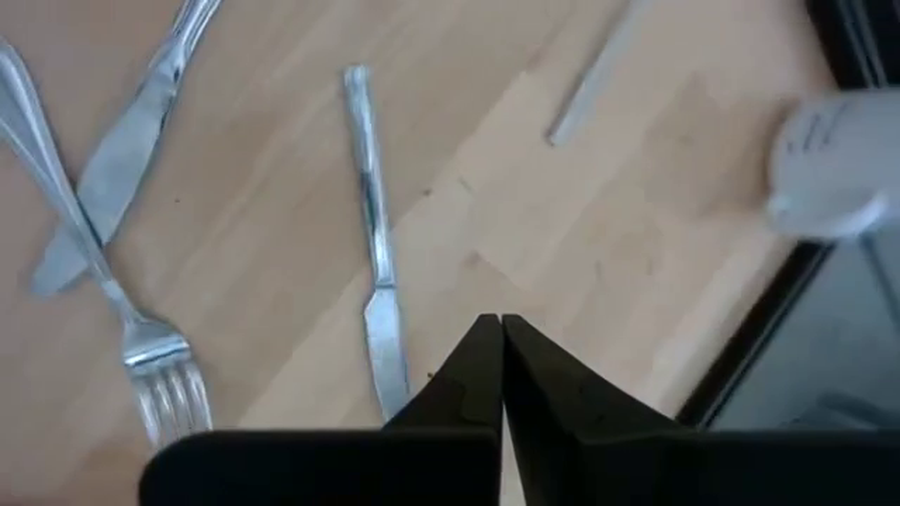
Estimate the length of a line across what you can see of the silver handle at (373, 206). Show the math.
Physical span ≈ 11.1 cm
Edges: (355, 66), (384, 286)
Apparent span = √((384 - 355)² + (286 - 66)²) = 222 px
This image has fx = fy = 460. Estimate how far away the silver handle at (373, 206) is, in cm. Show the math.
Depth = focal length · physical span / apparent span = 460 · 11.1 / 222 = 23.0 cm
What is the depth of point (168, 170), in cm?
19.3
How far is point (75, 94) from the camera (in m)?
0.175
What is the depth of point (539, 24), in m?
0.248
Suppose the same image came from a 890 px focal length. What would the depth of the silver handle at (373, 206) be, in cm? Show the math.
Depth = focal length · physical span / apparent span = 890 · 11.1 / 222 = 44.5 cm
